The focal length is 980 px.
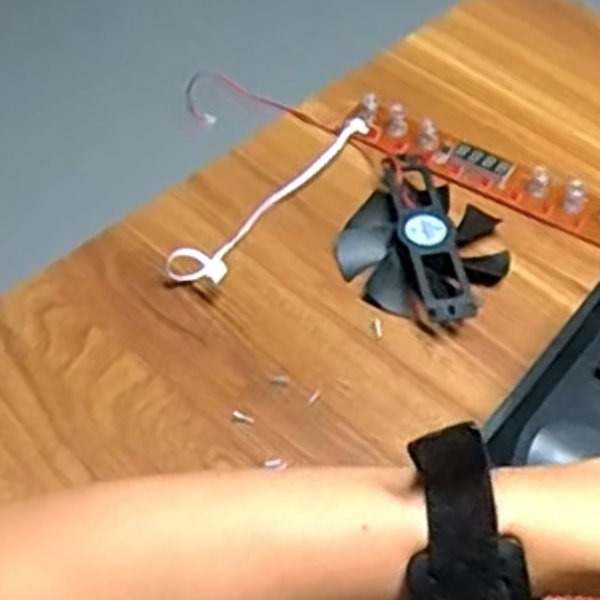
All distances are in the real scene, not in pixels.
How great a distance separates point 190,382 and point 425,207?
190 mm

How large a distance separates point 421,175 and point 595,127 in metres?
0.150

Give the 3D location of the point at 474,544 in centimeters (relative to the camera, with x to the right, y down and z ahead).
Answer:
(5.3, 7.4, 29.7)

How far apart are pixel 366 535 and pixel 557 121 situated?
0.500 meters

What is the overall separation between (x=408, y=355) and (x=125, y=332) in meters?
0.172

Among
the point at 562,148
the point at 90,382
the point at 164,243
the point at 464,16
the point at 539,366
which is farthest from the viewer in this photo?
the point at 464,16

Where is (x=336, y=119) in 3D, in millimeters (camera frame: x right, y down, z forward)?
(25, -129, 718)

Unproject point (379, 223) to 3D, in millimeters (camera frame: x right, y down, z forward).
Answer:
(50, -48, 637)

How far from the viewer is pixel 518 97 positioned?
29.50 inches

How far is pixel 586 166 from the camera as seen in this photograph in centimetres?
69.9

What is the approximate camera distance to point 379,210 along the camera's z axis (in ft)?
2.130

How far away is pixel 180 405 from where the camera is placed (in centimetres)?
57.0

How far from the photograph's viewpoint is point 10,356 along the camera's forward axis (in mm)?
590

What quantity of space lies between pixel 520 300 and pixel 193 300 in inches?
8.00

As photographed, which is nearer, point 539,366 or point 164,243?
point 539,366

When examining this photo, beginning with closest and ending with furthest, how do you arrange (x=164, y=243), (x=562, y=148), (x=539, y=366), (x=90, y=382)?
(x=539, y=366) < (x=90, y=382) < (x=164, y=243) < (x=562, y=148)

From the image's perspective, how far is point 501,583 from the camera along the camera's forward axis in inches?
11.71

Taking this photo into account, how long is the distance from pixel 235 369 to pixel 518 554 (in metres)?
0.306

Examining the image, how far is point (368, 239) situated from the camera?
24.81 inches

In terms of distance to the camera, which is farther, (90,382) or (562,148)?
(562,148)

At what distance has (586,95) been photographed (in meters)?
0.743

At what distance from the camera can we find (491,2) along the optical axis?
797 millimetres
